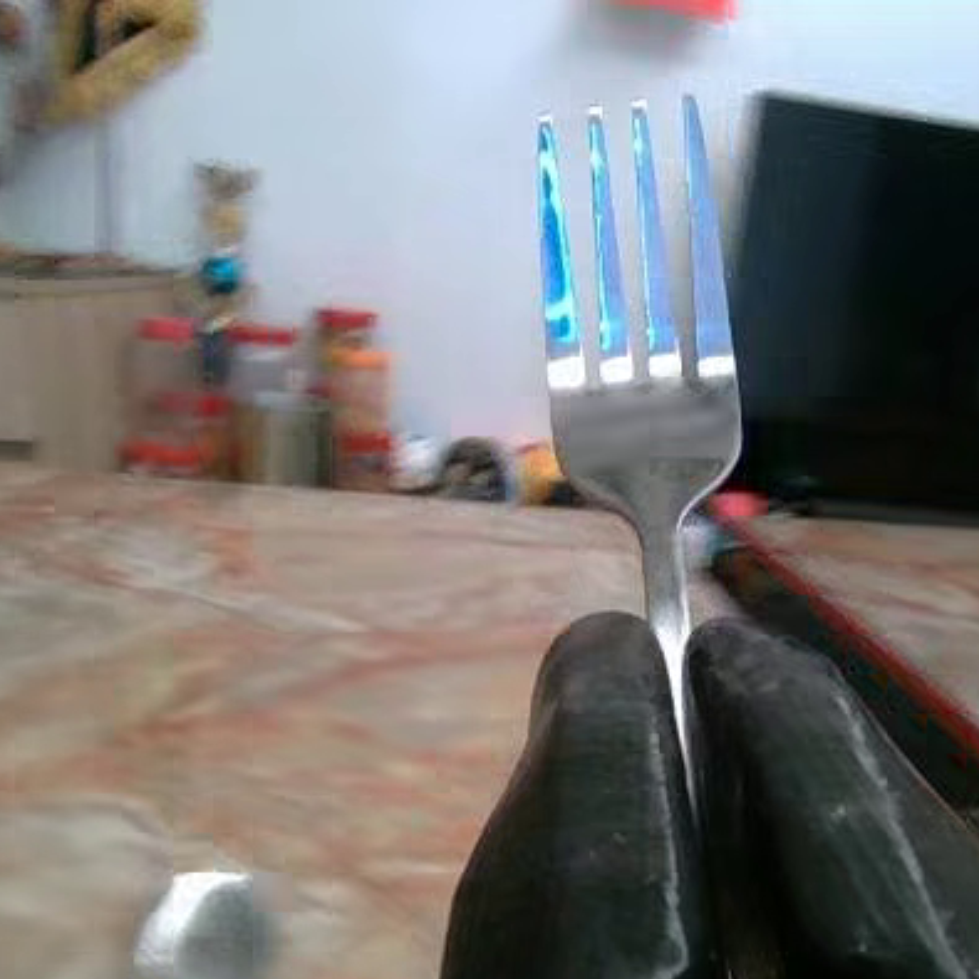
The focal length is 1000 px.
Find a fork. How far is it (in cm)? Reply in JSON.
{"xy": [645, 422], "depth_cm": 12.4}
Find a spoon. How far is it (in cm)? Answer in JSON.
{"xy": [204, 943], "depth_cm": 30.9}
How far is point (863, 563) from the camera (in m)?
0.916
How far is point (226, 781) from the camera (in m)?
0.428
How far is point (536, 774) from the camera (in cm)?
7.2
